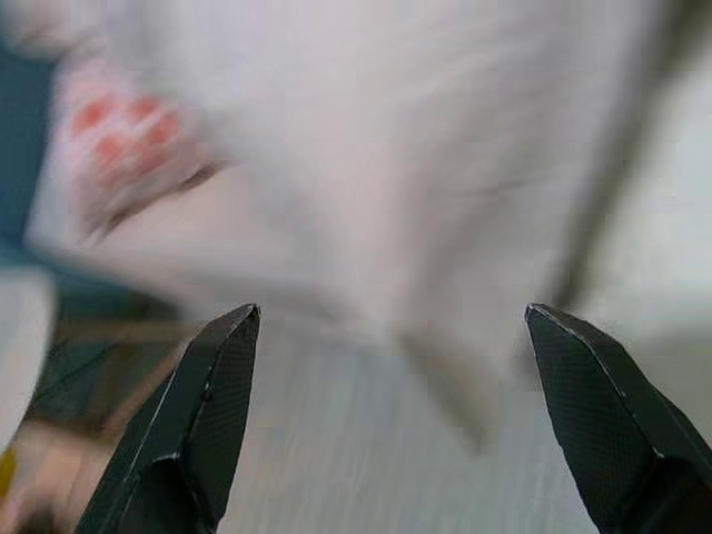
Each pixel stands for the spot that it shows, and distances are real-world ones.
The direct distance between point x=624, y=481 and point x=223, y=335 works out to 7.6 centimeters.
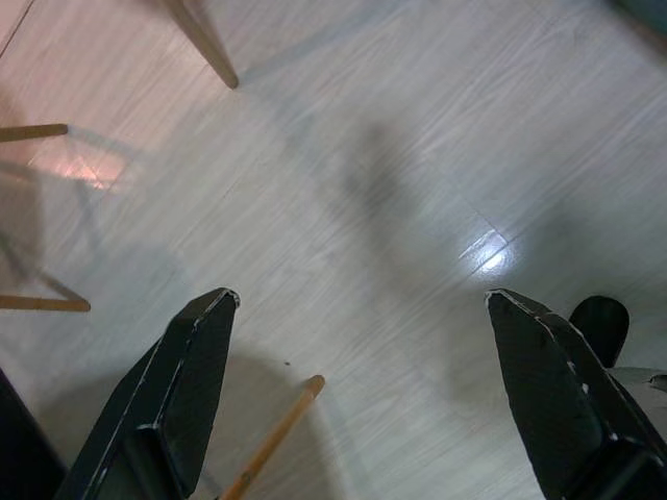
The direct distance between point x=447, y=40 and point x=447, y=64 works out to 3.6 centimeters.
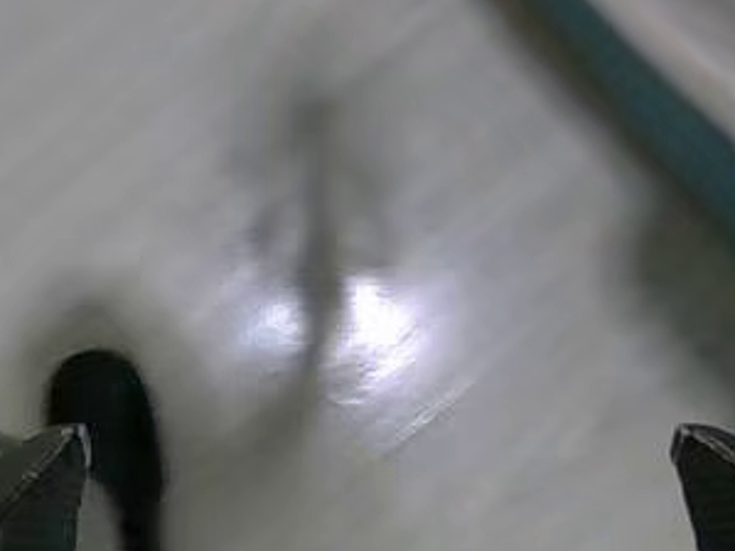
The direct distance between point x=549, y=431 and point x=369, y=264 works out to 15.6 centimeters.
